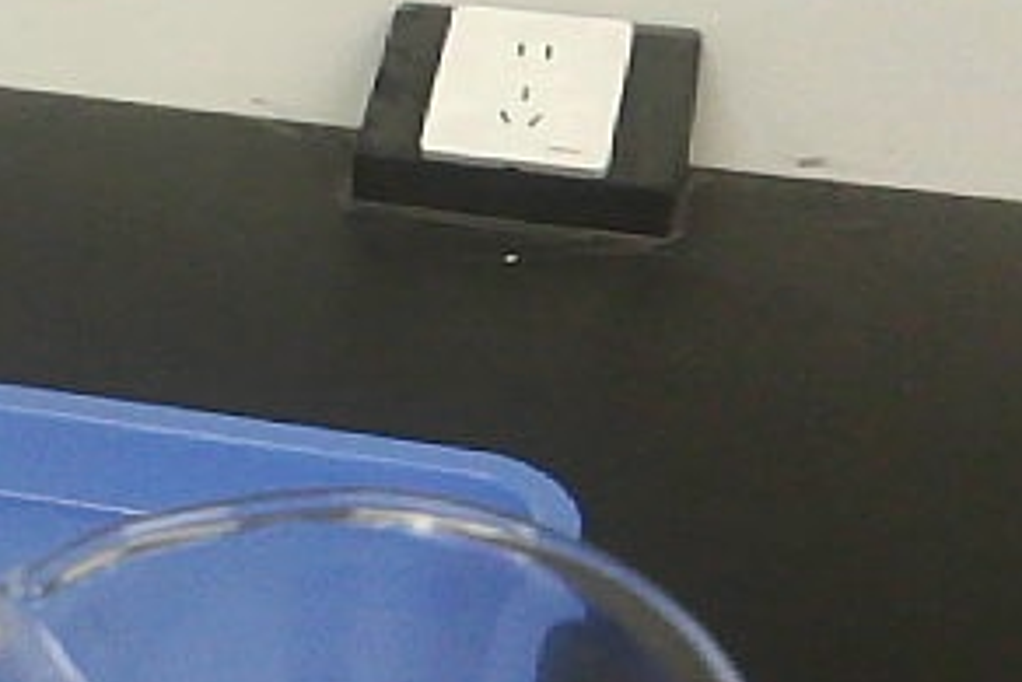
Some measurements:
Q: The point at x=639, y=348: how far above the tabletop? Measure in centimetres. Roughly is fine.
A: It's 0 centimetres up.
